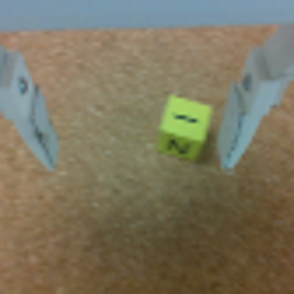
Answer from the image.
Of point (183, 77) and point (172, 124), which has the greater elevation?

point (172, 124)

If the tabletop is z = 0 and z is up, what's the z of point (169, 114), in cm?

approximately 3.5 centimetres

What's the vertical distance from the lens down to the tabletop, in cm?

approximately 27.7 centimetres

